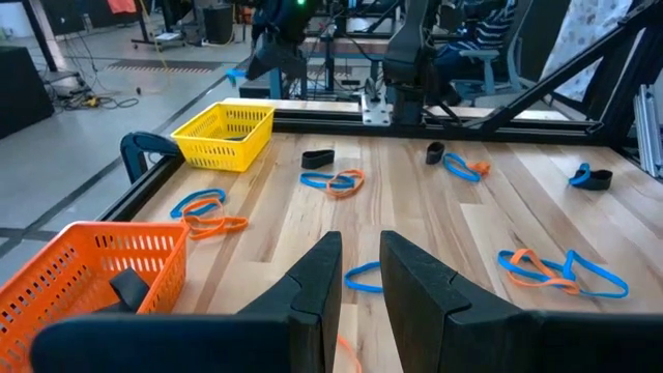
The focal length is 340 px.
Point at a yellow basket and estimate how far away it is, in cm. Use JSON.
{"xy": [229, 120], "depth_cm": 60.3}
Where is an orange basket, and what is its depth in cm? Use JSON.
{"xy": [58, 289], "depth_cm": 28.4}
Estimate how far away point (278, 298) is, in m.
0.062
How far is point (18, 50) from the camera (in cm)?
264.2
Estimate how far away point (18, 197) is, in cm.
192.2
